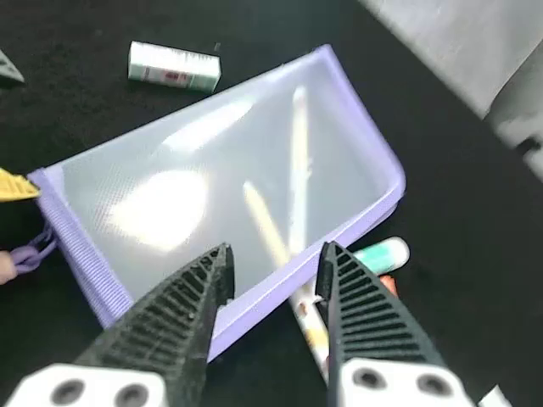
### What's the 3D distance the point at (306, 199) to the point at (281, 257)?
1.9 in

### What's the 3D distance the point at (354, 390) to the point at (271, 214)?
7.1 in

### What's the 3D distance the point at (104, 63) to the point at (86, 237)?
5.0 in

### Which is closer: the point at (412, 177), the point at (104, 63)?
That's the point at (104, 63).

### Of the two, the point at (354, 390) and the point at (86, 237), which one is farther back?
the point at (86, 237)

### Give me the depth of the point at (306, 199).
Somewhere near 10.5 in.

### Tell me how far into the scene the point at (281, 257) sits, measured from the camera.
Roughly 9.5 in from the viewpoint.

